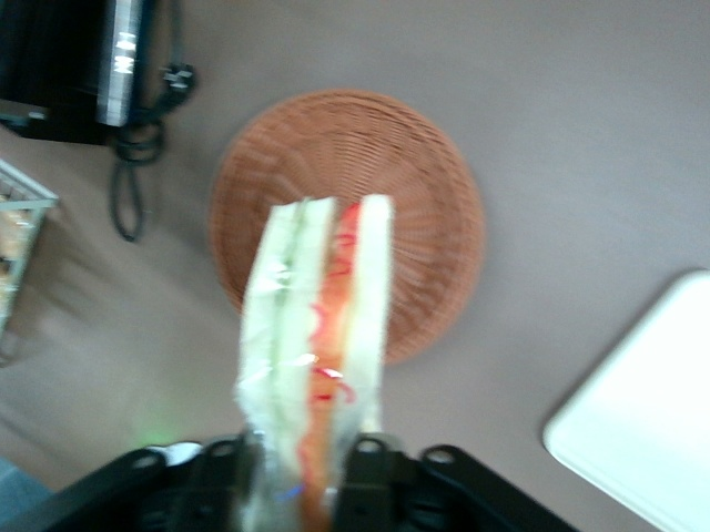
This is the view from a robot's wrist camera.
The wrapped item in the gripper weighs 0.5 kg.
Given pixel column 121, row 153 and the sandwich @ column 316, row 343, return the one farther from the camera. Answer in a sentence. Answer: Between pixel column 121, row 153 and the sandwich @ column 316, row 343, the one lying at greater depth is pixel column 121, row 153.
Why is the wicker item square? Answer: It's not square; it's round.
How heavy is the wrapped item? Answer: The wrapped item weighs 0.5 kg.
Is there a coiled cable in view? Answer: Yes, a dark coiled cable is at the upper left.
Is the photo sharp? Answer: No, it looks soft and blurry, especially the item in the gripper.
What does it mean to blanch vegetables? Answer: Boil briefly, then cool in ice water
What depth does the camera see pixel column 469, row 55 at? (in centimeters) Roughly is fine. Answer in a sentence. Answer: Pixel column 469, row 55 appears at a camera distance of 44 cm.
